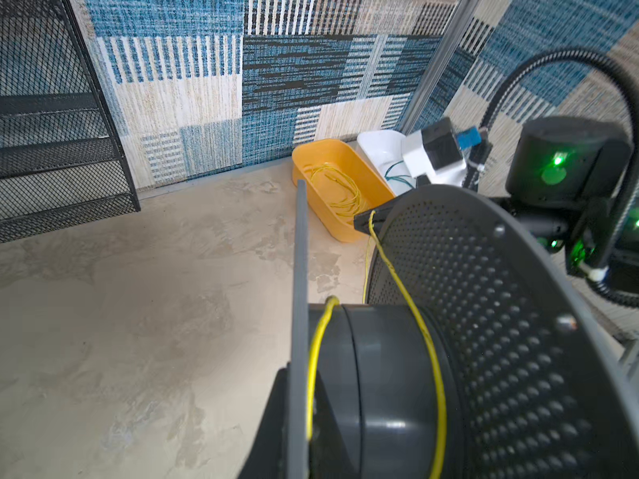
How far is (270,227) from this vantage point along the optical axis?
54.4 cm

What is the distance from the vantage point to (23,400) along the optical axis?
308 millimetres

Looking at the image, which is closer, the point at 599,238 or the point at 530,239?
the point at 530,239

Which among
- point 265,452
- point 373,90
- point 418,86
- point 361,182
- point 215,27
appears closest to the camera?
point 265,452

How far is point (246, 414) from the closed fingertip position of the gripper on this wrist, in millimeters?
334

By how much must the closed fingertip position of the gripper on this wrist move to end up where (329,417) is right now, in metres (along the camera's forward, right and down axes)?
(-0.021, 0.010, -0.003)

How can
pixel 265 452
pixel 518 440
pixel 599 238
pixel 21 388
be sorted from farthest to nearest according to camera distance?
1. pixel 21 388
2. pixel 599 238
3. pixel 518 440
4. pixel 265 452

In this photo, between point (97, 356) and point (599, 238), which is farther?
point (97, 356)

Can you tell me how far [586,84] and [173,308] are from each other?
2.843 ft

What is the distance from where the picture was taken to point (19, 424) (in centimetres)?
29.7

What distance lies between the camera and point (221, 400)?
36.5cm

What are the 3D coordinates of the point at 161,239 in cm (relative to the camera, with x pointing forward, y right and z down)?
(46.9, -28.8, 0.0)

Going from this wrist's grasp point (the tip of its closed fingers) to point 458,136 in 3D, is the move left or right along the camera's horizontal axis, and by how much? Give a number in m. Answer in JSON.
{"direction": "right", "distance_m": 0.132}

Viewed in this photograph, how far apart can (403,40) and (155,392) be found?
83.0 centimetres

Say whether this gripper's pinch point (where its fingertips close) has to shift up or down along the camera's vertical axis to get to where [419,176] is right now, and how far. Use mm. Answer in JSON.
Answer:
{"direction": "up", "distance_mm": 110}

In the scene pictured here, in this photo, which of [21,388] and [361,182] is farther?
[361,182]

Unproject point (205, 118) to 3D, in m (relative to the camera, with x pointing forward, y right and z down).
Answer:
(0.510, -0.226, -0.225)

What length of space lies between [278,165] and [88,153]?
37.2 centimetres

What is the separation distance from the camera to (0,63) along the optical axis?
0.993 ft

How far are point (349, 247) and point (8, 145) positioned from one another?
573 millimetres

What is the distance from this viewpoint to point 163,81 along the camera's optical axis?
0.42 meters

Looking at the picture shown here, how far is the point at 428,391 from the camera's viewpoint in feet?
0.37

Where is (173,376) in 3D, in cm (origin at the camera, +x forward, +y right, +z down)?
(36.4, -20.4, 17.8)

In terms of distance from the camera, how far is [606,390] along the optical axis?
0.07m

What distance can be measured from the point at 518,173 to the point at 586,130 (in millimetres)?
52

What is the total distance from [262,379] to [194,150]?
0.44 meters

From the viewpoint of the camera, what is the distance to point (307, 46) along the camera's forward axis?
20.76 inches
